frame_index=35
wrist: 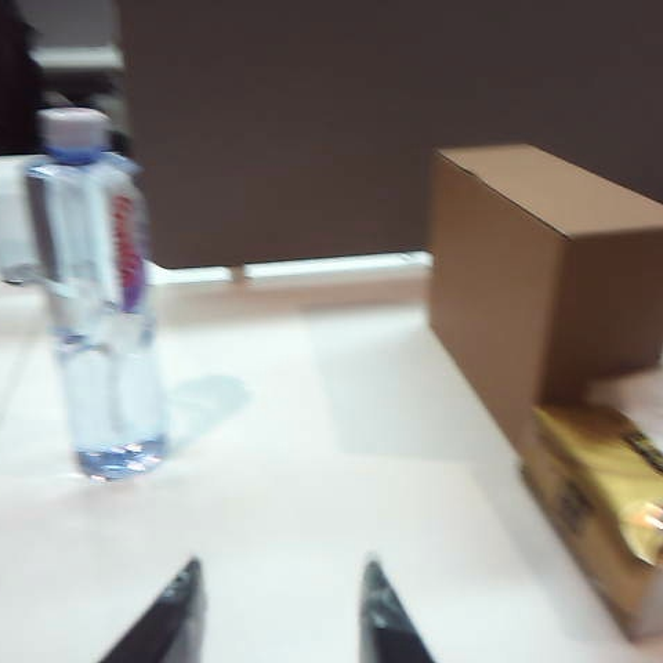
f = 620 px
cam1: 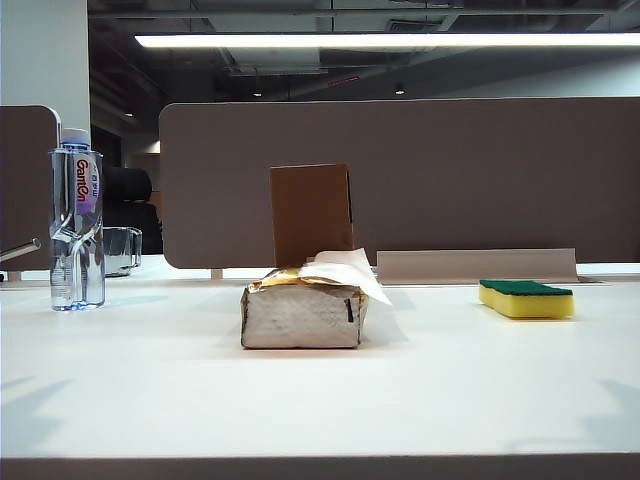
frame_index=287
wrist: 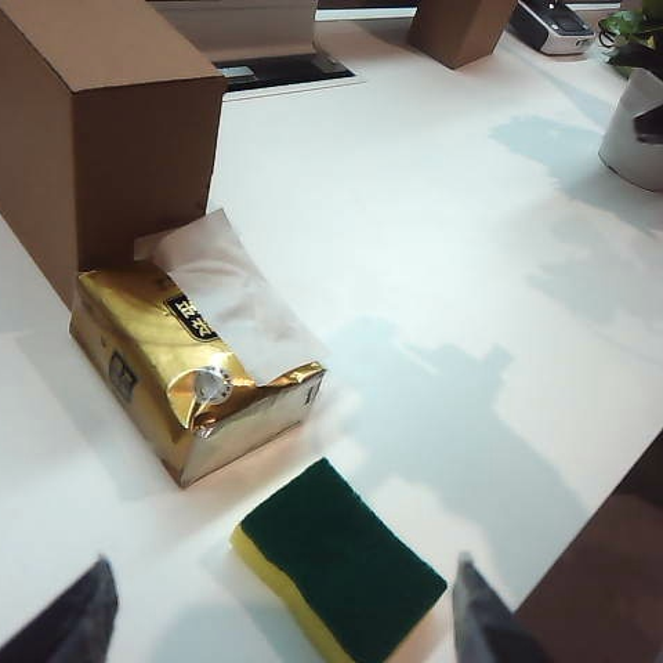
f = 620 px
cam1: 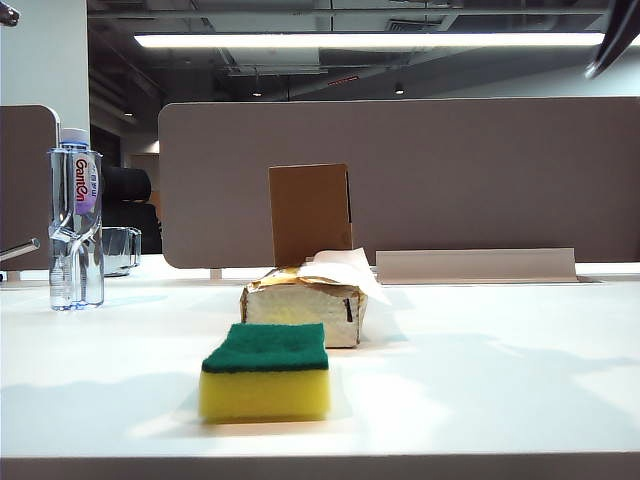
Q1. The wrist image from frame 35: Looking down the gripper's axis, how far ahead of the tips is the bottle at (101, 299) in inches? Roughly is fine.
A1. Approx. 10 inches.

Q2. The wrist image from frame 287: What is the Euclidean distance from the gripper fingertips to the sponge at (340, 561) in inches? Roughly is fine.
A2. Approx. 10 inches.

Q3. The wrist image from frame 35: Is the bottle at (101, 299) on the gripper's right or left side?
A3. Left.

